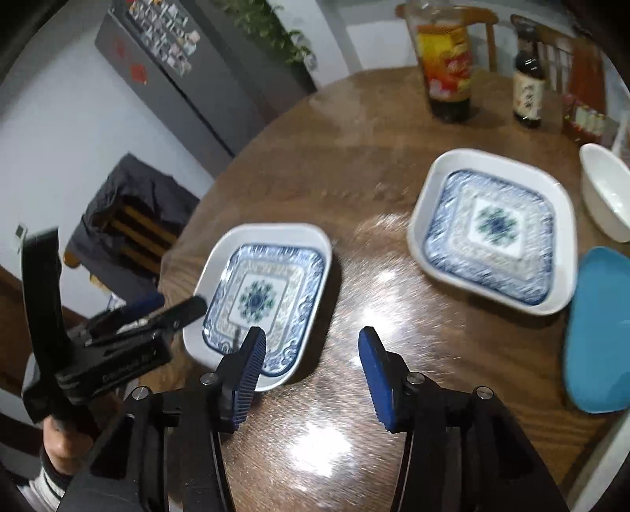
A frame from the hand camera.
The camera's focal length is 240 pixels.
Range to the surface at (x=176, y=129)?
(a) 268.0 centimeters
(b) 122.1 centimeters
b
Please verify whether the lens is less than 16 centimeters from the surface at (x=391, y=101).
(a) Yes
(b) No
b
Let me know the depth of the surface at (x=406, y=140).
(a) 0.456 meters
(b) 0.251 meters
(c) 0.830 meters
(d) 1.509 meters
b
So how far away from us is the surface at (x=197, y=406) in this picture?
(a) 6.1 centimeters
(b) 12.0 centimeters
a
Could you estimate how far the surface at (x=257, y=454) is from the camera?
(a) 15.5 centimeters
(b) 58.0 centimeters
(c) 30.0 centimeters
a
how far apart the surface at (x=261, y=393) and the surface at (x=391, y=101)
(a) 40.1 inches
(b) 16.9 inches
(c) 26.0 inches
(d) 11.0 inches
b
